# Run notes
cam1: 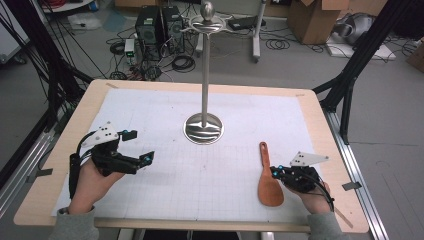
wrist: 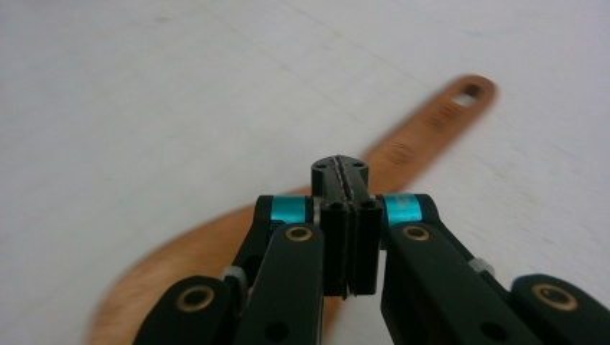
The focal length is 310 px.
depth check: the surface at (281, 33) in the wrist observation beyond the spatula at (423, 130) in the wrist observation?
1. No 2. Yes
2
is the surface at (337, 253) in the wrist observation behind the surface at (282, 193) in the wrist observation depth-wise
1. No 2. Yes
1
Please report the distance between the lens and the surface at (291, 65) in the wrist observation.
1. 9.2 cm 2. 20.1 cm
2
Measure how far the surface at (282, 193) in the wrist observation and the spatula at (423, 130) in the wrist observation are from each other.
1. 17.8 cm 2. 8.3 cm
2
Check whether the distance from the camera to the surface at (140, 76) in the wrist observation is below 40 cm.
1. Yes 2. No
1
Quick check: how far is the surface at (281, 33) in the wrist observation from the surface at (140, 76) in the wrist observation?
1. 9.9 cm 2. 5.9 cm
1
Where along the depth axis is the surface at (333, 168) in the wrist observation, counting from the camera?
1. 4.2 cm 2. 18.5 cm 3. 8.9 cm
3
